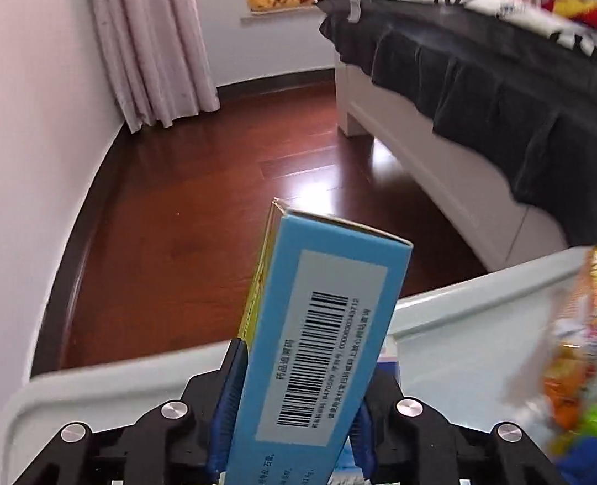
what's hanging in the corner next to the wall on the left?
a light-coloured curtain

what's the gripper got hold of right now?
a blue box with a barcode

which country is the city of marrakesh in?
marrakesh is in morocco.

I'm wondering how far the point at (457, 326) is from the point at (307, 348). Give it in millimetres.
~213 millimetres

How far do you reckon the surface at (361, 35) is from the surface at (191, 287)? Give it in millimetres.
~790 millimetres

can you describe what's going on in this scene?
a gripper is holding up a blue box with a barcode label over a pale surface, with some colourful packaging off to the right. behind it is a room with a shiny reddish-brown wood floor, a curtain in the corner, and a white piece of furniture draped with dark ruffled fabric.

